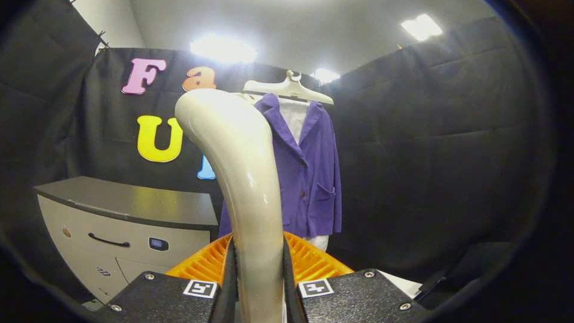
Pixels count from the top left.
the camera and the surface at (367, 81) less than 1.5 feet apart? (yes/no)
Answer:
No
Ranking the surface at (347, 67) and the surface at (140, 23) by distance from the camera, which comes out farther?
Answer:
The surface at (347, 67)
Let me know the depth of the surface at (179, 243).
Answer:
1.2 feet
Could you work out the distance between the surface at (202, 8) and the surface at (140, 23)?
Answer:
3.1 feet
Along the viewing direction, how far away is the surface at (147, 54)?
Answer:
2.8 feet
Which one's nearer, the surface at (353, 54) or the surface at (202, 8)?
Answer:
The surface at (202, 8)
